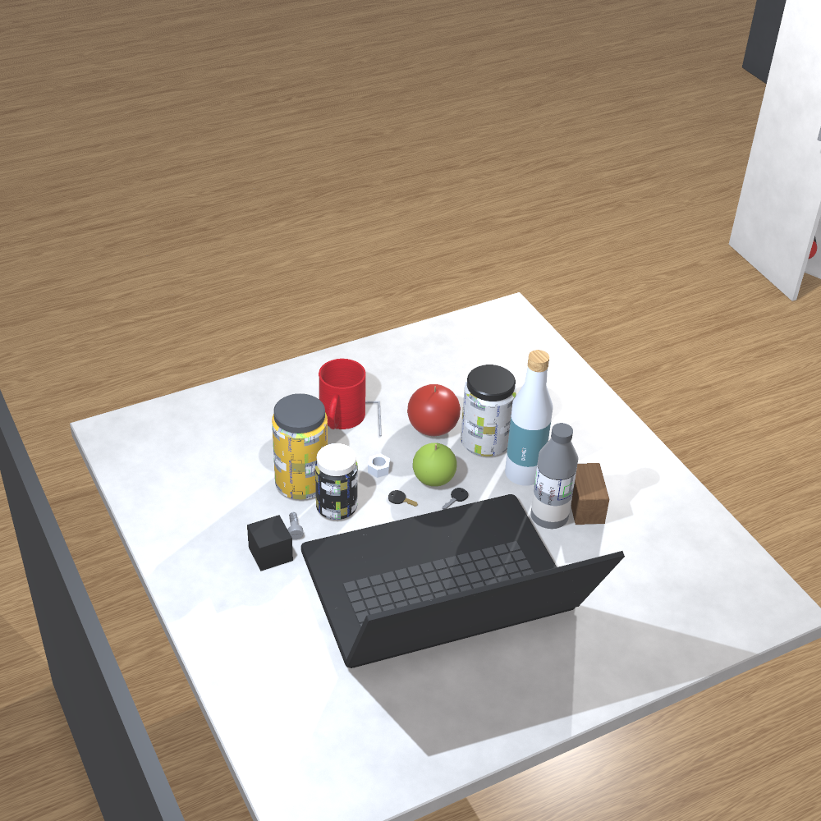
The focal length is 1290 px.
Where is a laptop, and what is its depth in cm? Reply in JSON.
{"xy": [439, 569], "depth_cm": 183.0}
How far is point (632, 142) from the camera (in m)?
4.02
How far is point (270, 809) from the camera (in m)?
1.55
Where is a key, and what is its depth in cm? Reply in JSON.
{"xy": [400, 498], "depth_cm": 194.5}
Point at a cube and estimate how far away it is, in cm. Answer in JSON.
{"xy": [270, 543], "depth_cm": 180.7}
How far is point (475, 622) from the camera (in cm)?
169.2
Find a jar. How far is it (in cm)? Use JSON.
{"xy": [337, 481], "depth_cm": 185.1}
